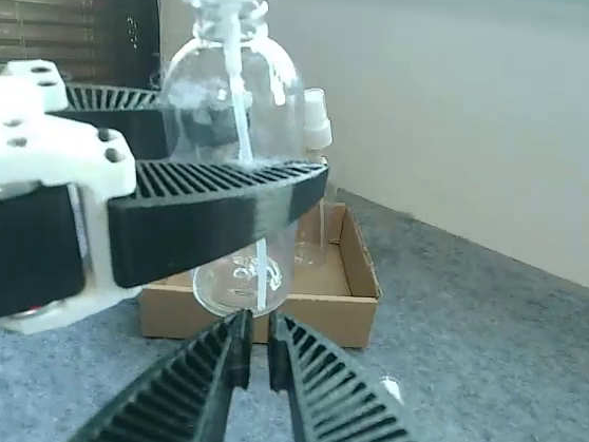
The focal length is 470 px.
<question>From the camera's viewpoint, is the spot at pixel 430,30 closer in than the spot at pixel 428,382?</question>
<answer>no</answer>
<question>closest to cam between the spot at pixel 584,287 and the spot at pixel 29,341?</question>
<answer>spot at pixel 29,341</answer>
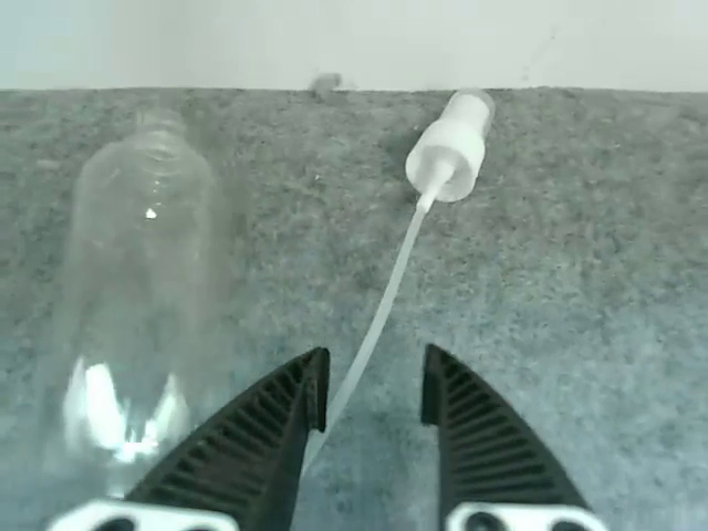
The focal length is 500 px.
<question>From the camera's viewpoint, is the spot at pixel 460,476 closer in than the spot at pixel 662,365?</question>
<answer>yes</answer>
<question>closest to cam between the spot at pixel 478,178 and the spot at pixel 142,426?</question>
<answer>spot at pixel 142,426</answer>
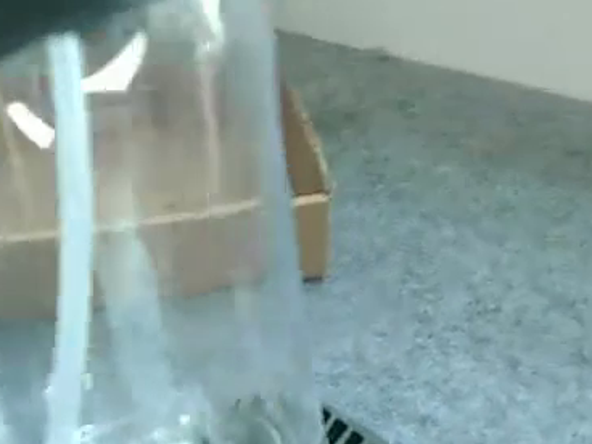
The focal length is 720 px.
<question>From the camera's viewpoint, is the spot at pixel 58,388 closer in than the spot at pixel 454,306?</question>
<answer>yes</answer>
<question>closest to cam between the spot at pixel 314,28 and the spot at pixel 478,441?</question>
<answer>spot at pixel 478,441</answer>
